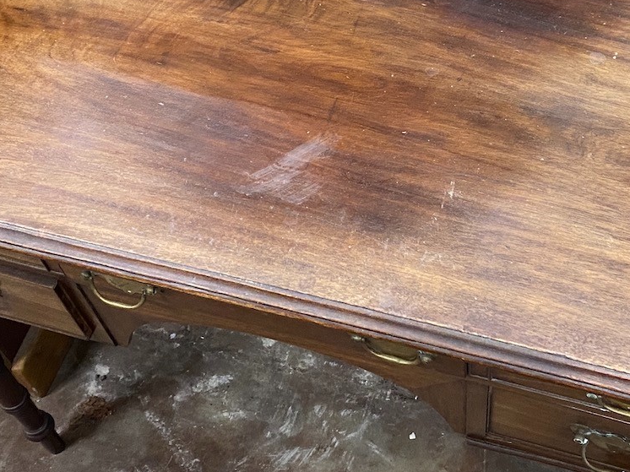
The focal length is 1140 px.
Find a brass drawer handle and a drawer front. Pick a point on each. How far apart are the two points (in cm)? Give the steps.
Brass drawer handle: at (616, 447), depth ≈ 119.8 cm
Drawer front: at (228, 316), depth ≈ 122.0 cm
Gap in the image plane ≈ 43.4 cm
Depth gap = 122.0 - 119.8 = 2.2 cm
Distance = sqrt(gap in the image plane^2 + depth gap^2) = sqrt(43.4^2 + 2.2^2) = 43.5 cm
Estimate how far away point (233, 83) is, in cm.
119.2
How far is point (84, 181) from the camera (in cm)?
112.4
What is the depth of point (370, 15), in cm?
124.6
